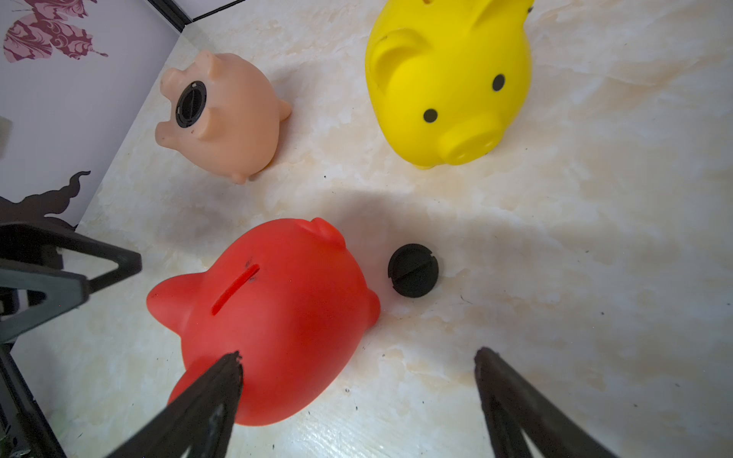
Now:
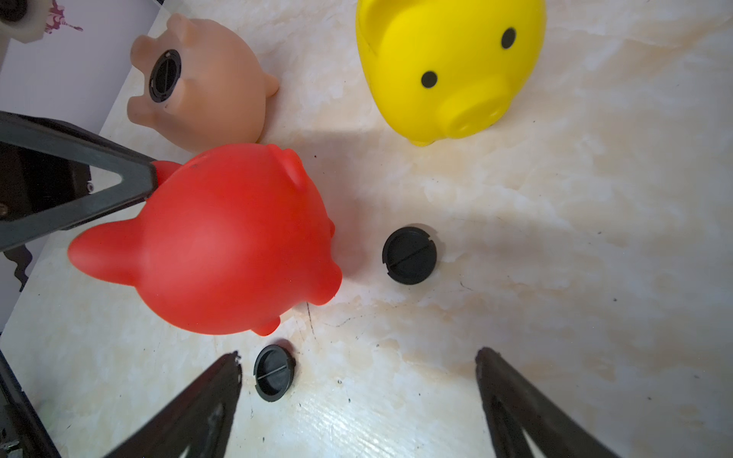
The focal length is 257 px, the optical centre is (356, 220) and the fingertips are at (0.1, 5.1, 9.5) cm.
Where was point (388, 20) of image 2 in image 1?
[394, 67]
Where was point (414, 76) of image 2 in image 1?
[417, 112]
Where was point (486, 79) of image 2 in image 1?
[480, 116]
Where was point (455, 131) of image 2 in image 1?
[453, 159]
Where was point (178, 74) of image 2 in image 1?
[204, 103]
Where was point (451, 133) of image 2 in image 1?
[450, 160]
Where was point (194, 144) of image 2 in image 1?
[214, 165]
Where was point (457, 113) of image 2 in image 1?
[455, 144]
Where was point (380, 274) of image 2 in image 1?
[386, 287]
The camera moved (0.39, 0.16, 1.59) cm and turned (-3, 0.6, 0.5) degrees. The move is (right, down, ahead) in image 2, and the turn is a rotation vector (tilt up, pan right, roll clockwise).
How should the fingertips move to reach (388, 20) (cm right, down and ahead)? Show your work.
Same point in image 1: (394, 67)
Lens distortion: small
Corrected for the turn = (394, 67) rotated by (3, -0.6, -0.5) degrees = (391, 48)
Parallax in y = 48 - 20 = 28 px
Pixels from centre = 48 - 220 = -172 px
Depth = (focal length * move down - pixels from centre * move ahead) / parallax = (257 * 0.16 - (-172) * 1.59) / 28 = (41.12 - (-273.48)) / 28 = 314.6 / 28 = 11.2 cm
Right of the camera: about 1.4 cm
Down from the camera: about -8.1 cm
Offset = (right, down, depth) - fingertips = (1.4, -8.1, 11.2) - (0.1, 5.1, 9.5) = (1.3, -13.2, 1.7) cm
Between the fingers? no
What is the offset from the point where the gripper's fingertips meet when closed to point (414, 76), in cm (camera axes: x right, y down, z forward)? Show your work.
Same point in image 1: (417, 112)
Lens distortion: small, but non-square pixels can throw off triangulation
Depth by eye: about 13.1 cm
Right of the camera: about 2.9 cm
Down from the camera: about -6.9 cm
Offset = (right, down, depth) - fingertips = (2.9, -6.9, 13.1) - (0.1, 5.1, 9.5) = (2.8, -12.0, 3.6) cm
Between the fingers? no
